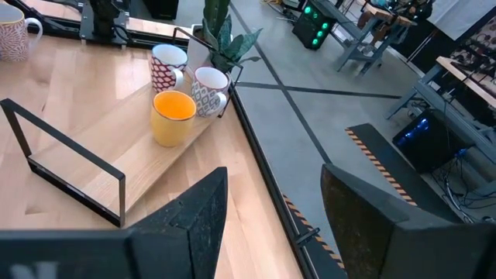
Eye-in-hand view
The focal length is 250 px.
object length the grey-patterned mug at 207,91 - 4.5 in
gripper opening for the grey-patterned mug at 207,91 - 3.0 in
est. distance the red-patterned mug at 165,67 to the grey-patterned mug at 207,91 - 4.3 in
